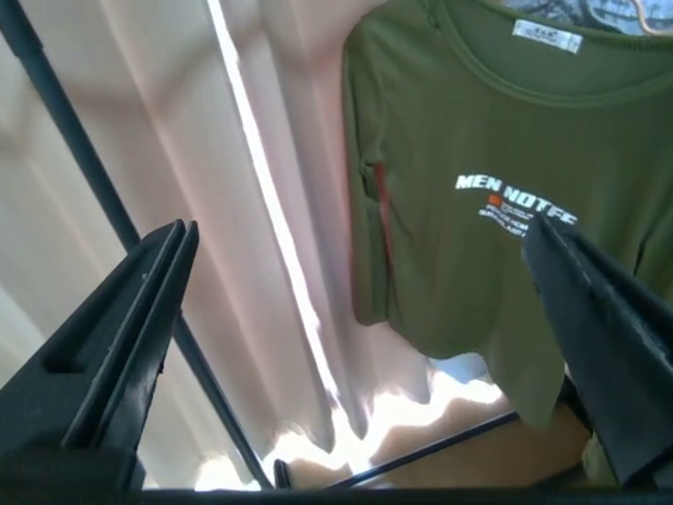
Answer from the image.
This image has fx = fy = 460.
Of the pair the point at x=442, y=292 and the point at x=324, y=361, the one farther out is the point at x=324, y=361.
From the camera's viewpoint, the closer of the point at x=265, y=31 and the point at x=271, y=450 is the point at x=265, y=31.
When the point at x=575, y=251 and the point at x=311, y=420 are compared by distance to the camera, the closer is the point at x=575, y=251.
